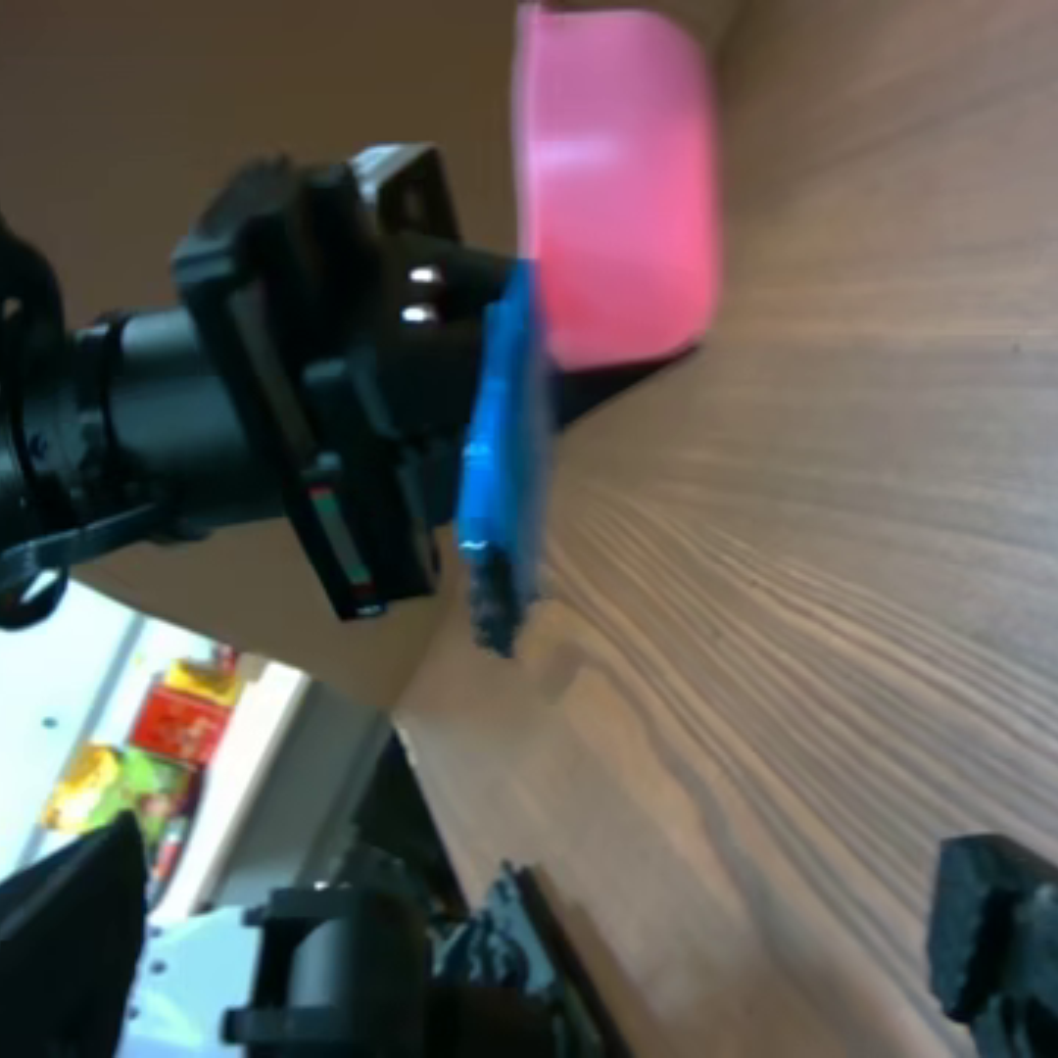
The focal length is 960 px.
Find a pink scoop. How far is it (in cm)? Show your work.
Pixel: (612, 101)
Edge pixels: (517, 189), (714, 181)
Size in the image = √((714 - 517)² + (189 - 181)²) = 197 px
True size ≈ 3.7 cm
Depth = focal length · true size / size in the image = 960 · 3.7 / 197 = 18.0 cm
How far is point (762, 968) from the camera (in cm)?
37.8
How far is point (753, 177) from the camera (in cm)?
71.2
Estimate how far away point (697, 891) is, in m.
0.431
